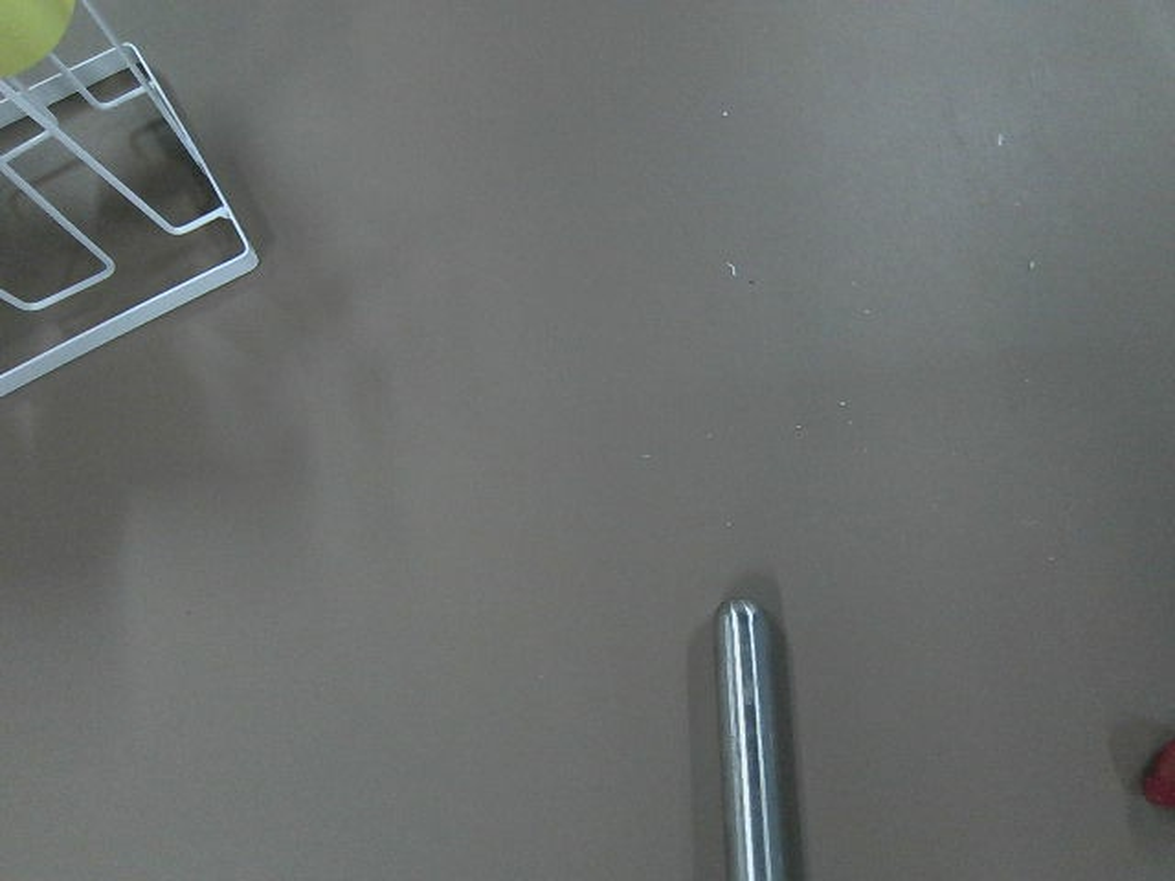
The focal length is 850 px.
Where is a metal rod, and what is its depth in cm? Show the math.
Position in the image: (764, 815)
Opposite edges: (722, 742), (777, 739)
Span in pixels = √((777 − 722)² + (742 − 739)²) = 55 px
Physical span ≈ 2.3 cm
Distance from the camera = focal length × physical span / span in pixels = 850 × 2.3 / 55 = 35.5 cm
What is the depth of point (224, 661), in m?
0.36
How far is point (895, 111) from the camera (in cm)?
44.4
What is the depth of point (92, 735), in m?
0.35
